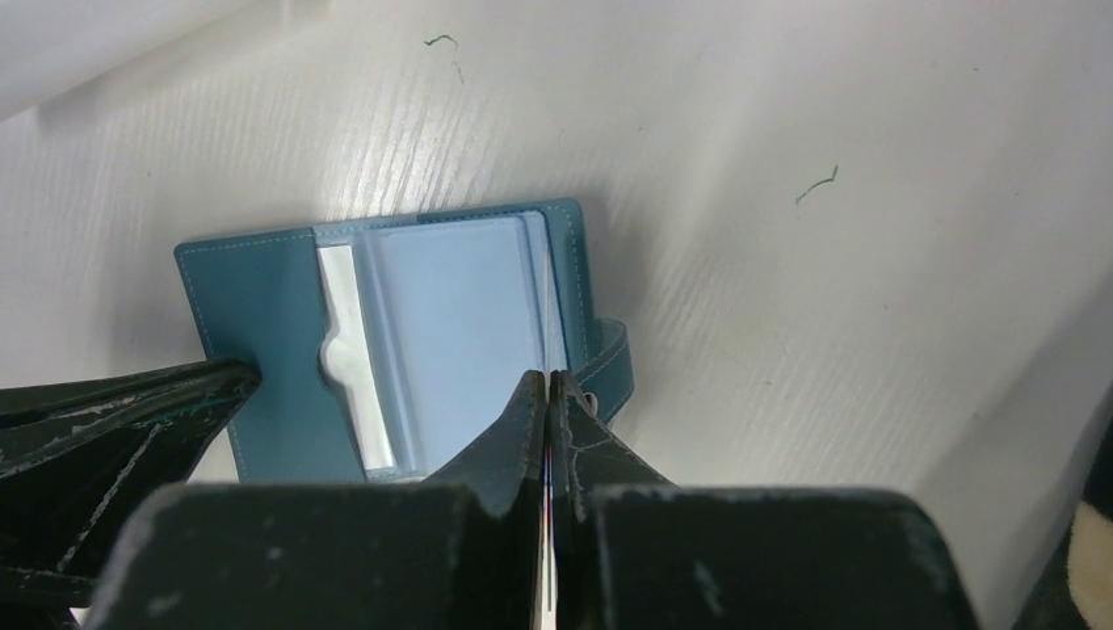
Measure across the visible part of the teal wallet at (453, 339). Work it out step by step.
Physical size ≈ 13.8 cm
Opposite edges: (254, 366), (603, 319)
Apparent size = √((603 - 254)² + (366 - 319)²) = 352 px
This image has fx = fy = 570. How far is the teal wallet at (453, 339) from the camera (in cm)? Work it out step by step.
Depth = focal length · physical size / apparent size = 570 · 13.8 / 352 = 22.3 cm
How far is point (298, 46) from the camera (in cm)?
19.3
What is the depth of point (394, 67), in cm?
19.3
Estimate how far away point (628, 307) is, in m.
0.208
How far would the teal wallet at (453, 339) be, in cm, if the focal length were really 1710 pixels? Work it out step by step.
Depth = focal length · physical size / apparent size = 1710 · 13.8 / 352 = 67.0 cm
